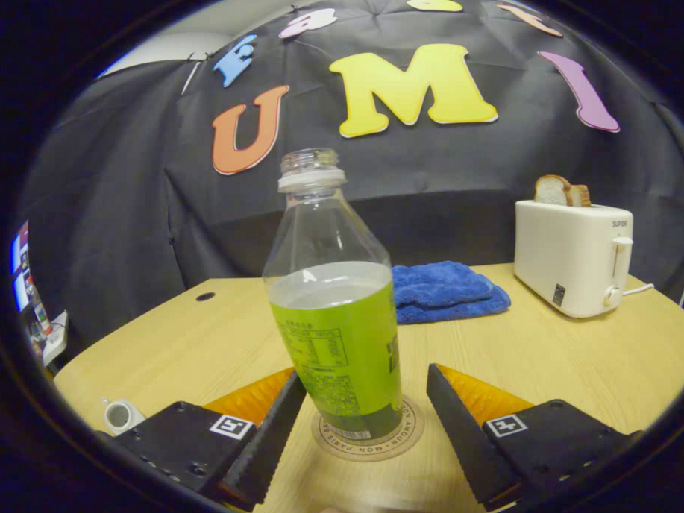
nearest to cam (the bottle at 336,326|the spot at pixel 467,188) - the bottle at 336,326
camera range to the spot at pixel 305,435 - 14.2 cm
depth order the spot at pixel 456,116 vs the spot at pixel 468,379 - farther - the spot at pixel 456,116
depth at the coaster at 368,438 - 11.7 cm
the spot at pixel 447,156 distance to camera - 41.6 cm
the spot at pixel 421,89 camera depth - 39.2 cm
camera range to the spot at pixel 526,390 - 13.6 cm
distance from the bottle at 336,326 to the coaster at 368,438 - 11.1 cm
